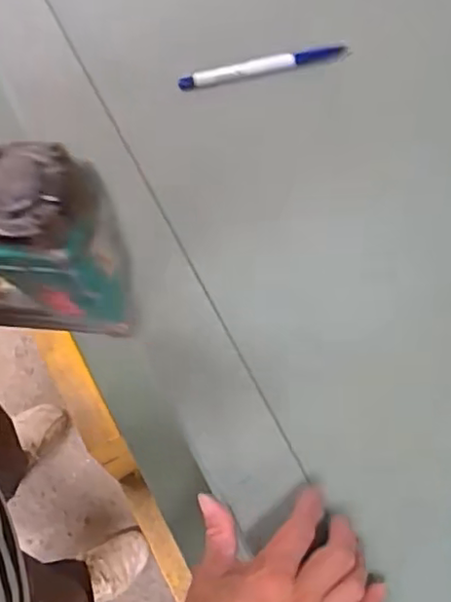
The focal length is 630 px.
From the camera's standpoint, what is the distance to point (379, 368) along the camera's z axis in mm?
728

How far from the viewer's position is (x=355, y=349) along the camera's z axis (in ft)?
2.425

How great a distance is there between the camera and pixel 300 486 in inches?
17.14

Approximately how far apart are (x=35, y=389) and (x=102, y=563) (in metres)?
0.400

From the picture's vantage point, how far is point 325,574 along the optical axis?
1.244ft

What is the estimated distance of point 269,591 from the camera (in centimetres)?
36.1

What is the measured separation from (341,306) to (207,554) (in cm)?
39.8

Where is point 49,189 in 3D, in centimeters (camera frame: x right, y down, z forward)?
(-8.3, -4.9, 31.0)

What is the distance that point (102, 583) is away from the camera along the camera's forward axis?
1.055 meters

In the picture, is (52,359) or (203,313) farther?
(52,359)

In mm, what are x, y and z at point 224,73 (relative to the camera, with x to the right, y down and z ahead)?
(-2, -185, 590)

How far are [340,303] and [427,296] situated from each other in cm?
9.4

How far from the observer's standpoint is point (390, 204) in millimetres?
700

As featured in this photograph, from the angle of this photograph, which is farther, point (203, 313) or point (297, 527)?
point (203, 313)

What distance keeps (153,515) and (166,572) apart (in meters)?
0.076

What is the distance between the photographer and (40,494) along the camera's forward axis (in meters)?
1.185

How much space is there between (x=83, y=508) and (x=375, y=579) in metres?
0.872

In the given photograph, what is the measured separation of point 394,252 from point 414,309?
0.067 meters

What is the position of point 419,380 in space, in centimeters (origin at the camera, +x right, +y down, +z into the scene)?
(22.0, 9.5, 71.8)

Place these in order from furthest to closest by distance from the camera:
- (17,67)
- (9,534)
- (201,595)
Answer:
(17,67) > (9,534) > (201,595)

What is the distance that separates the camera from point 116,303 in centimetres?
35.9

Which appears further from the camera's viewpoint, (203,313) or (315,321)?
(315,321)

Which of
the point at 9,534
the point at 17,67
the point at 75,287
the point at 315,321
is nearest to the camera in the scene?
the point at 75,287
